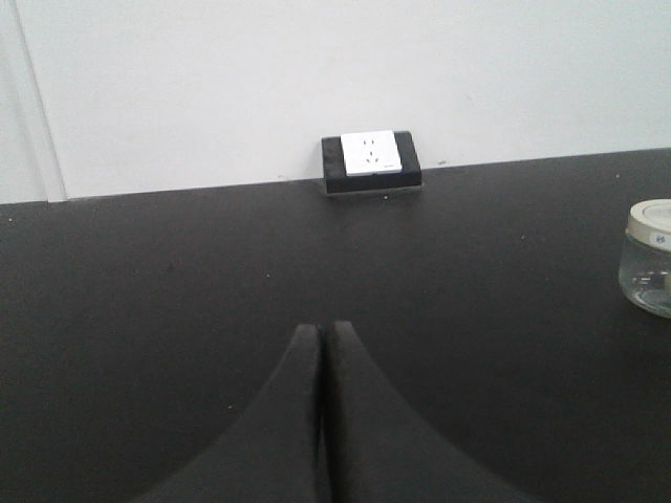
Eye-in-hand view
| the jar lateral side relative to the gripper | right |
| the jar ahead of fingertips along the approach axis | 27cm |
